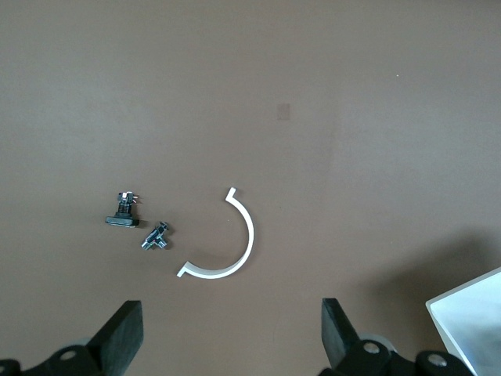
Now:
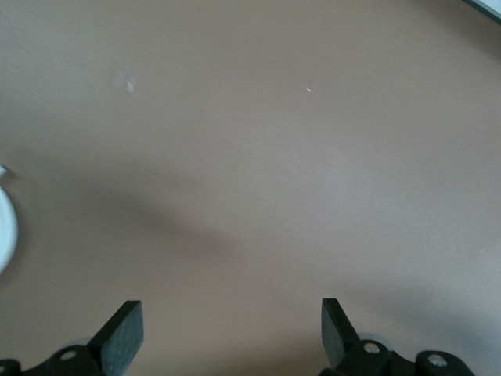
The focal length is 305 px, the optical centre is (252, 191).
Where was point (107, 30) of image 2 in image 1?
[266, 89]
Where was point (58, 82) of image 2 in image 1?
[248, 129]
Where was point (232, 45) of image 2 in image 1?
[341, 67]
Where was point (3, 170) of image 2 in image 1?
[234, 189]
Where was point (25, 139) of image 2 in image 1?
[241, 168]
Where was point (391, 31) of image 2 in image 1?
[441, 14]
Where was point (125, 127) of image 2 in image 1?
[294, 140]
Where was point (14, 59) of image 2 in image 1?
[222, 125]
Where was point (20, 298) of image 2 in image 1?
[266, 263]
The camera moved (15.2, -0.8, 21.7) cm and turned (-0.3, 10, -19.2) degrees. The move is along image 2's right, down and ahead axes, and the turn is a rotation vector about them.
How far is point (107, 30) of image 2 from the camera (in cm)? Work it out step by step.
In image 1: (266, 89)
Lens distortion: small
With the camera's turn undone = (266, 89) rotated by (0.3, -10, 19.2) degrees = (247, 89)
Shift in x = 247 - 107 = 140 px
Pixels from centre = 247 - 252 = -5 px
Depth = (focal length × move right - pixels from centre × move ahead) / shift = (305 × 15.2 - (-5) × 21.7) / 140 = (4636 - (-108.5)) / 140 = 4744.5 / 140 = 33.9 cm
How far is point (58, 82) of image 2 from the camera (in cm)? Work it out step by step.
In image 1: (248, 129)
Lens distortion: small
With the camera's turn undone = (248, 129) rotated by (0.3, -10, 19.2) degrees = (216, 120)
Shift in x = 216 - 58 = 158 px
Pixels from centre = 216 - 252 = -36 px
Depth = (focal length × move right - pixels from centre × move ahead) / shift = (305 × 15.2 - (-36) × 21.7) / 158 = (4636 - (-781.2)) / 158 = 5417.2 / 158 = 34.3 cm
